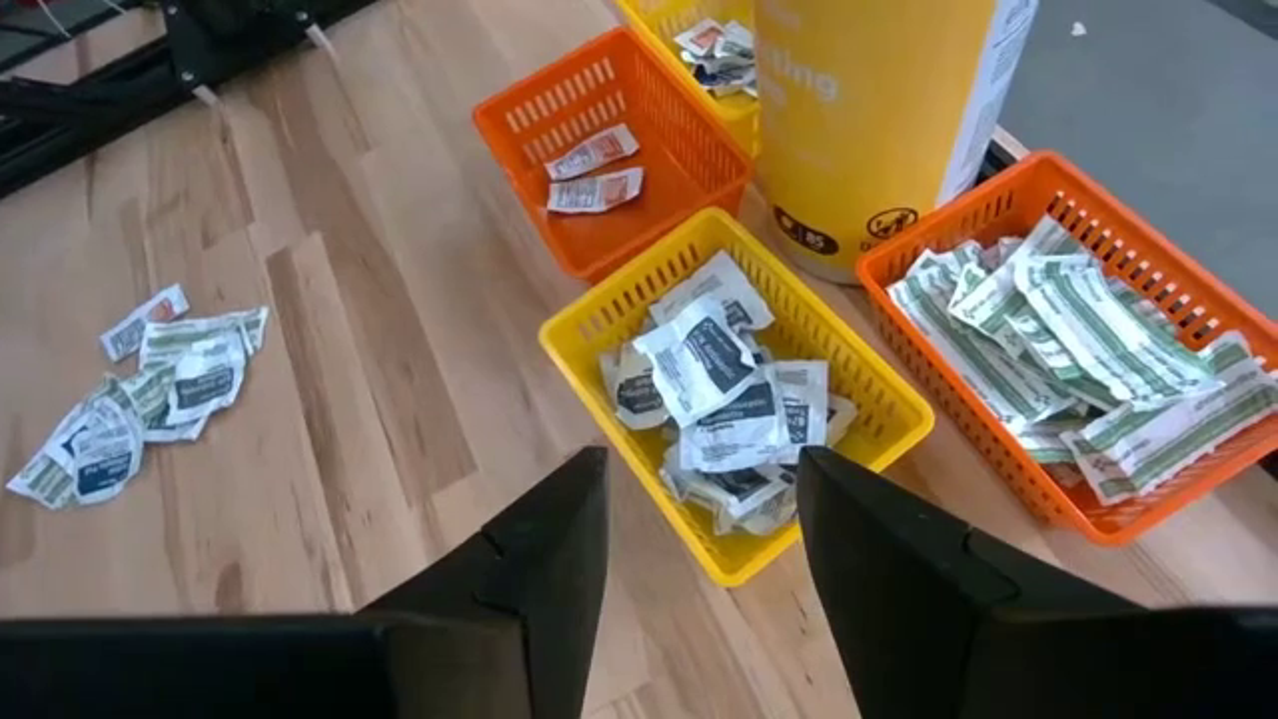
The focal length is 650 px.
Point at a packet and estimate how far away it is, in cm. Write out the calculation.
Location: (610, 146)
Edge pixels: (547, 170), (632, 136)
Span in pixels = sqrt((632 - 547)**2 + (170 - 136)**2) = 92 px
Physical span ~ 6.1 cm
Depth = focal length * physical span / span in pixels = 650 * 6.1 / 92 = 43.1 cm
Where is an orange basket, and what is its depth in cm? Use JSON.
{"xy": [1045, 186], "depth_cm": 30.8}
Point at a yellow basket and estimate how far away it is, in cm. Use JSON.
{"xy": [596, 322], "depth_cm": 33.2}
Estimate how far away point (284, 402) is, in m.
0.40
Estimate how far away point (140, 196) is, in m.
0.52
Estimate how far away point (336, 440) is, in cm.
38.3
